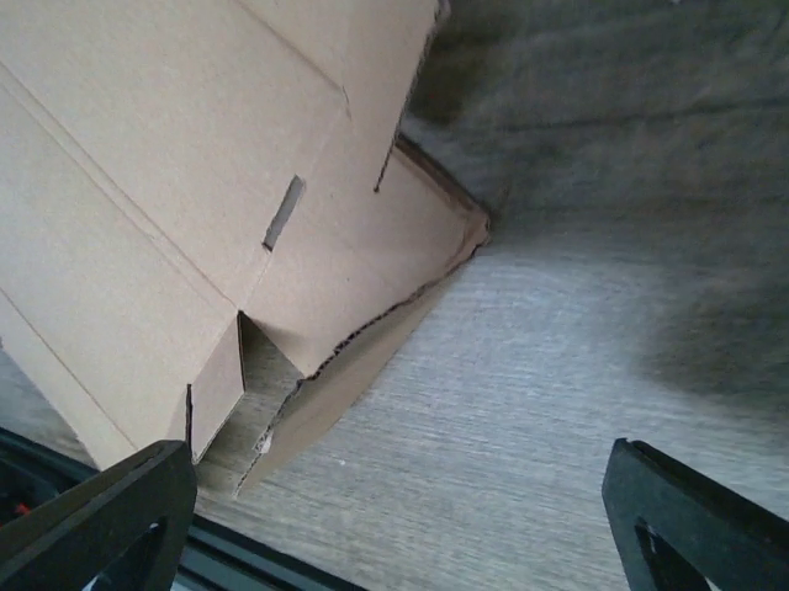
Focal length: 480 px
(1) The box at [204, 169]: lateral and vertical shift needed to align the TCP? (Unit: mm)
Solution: That's 68 mm to the left and 41 mm up.
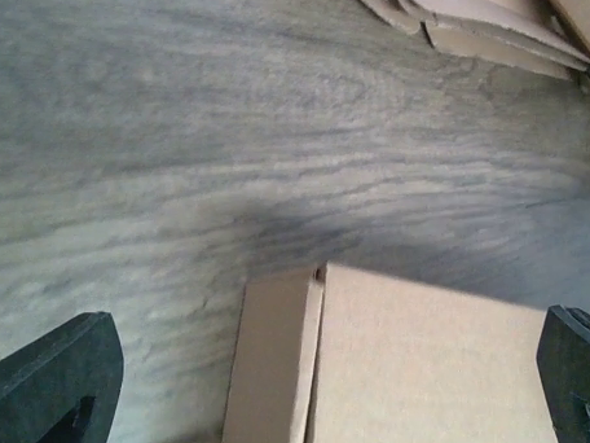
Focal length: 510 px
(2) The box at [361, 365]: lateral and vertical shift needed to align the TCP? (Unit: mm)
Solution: That's 11 mm to the right and 65 mm down.
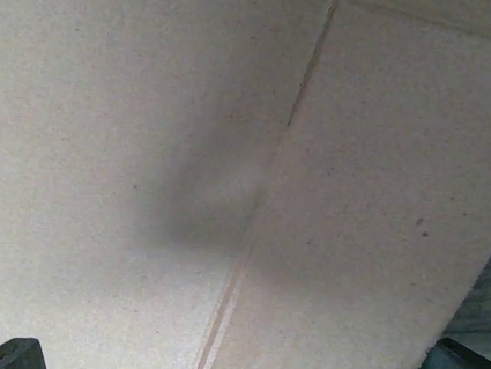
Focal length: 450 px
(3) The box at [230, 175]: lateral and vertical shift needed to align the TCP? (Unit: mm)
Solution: That's 0 mm to the left and 32 mm up.
